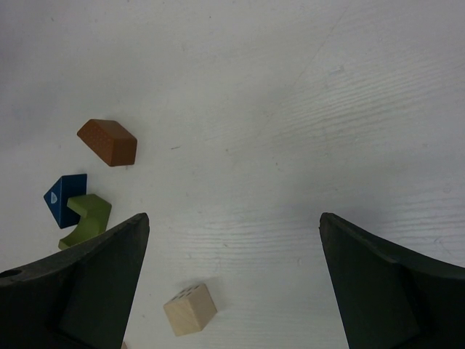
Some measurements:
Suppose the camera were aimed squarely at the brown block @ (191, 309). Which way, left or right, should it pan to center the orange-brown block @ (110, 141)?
left
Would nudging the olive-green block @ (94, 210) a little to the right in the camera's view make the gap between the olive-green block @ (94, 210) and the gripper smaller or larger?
smaller
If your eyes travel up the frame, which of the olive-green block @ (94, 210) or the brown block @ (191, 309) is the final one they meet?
the olive-green block
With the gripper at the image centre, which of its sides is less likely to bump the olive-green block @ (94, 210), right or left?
right
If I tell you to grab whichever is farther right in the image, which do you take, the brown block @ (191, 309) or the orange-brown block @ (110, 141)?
the brown block
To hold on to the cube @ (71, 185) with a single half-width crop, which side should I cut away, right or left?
right
